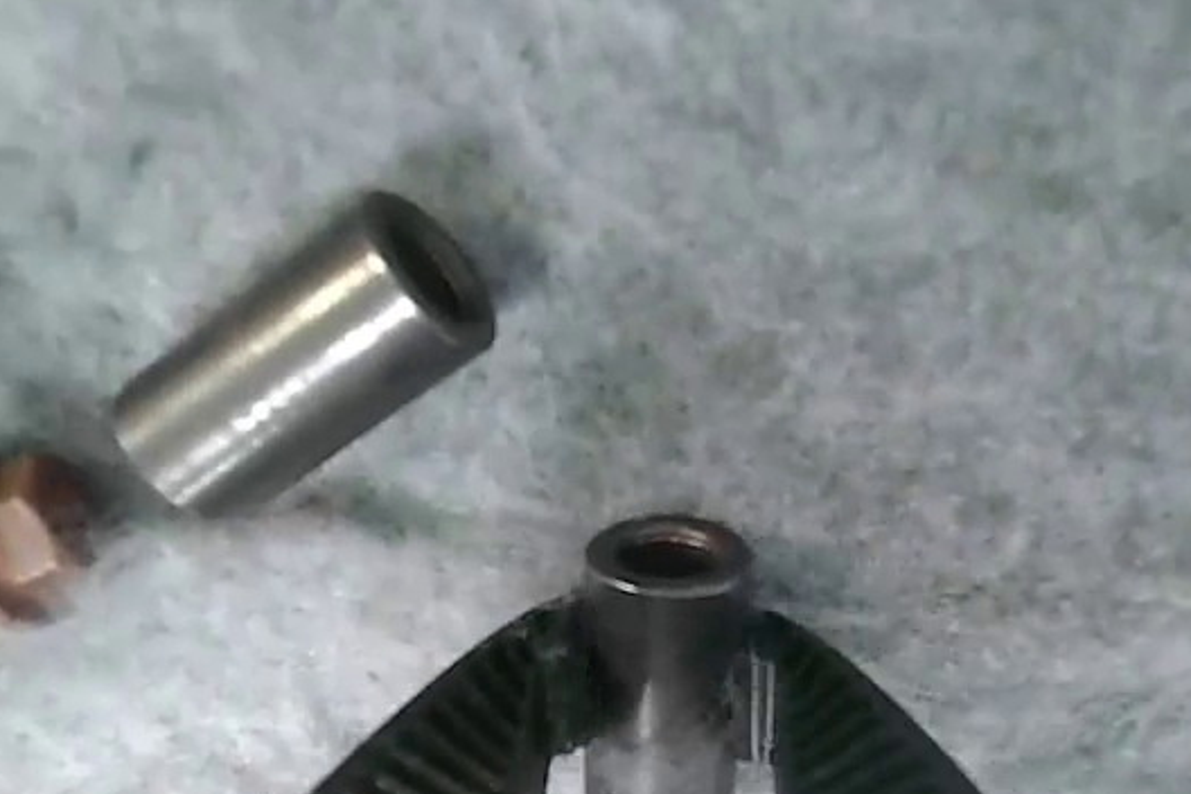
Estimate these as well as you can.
- the loose sleeve at (303, 386) range from camera: 9.5 centimeters
- the loose sleeve at (303, 386) size along longest axis: 3.8 centimeters
- width of the loose sleeve at (303, 386) in scene: 1.7 centimeters
